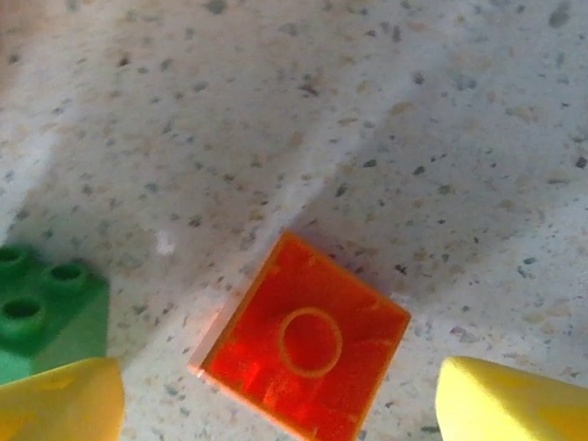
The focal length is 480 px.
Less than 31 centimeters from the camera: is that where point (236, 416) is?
Yes
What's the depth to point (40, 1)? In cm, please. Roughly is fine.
9 centimeters
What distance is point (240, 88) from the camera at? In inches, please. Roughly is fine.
4 inches
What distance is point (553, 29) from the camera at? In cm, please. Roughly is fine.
9 centimeters
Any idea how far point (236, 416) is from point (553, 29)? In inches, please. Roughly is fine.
5 inches
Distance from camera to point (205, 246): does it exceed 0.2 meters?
No
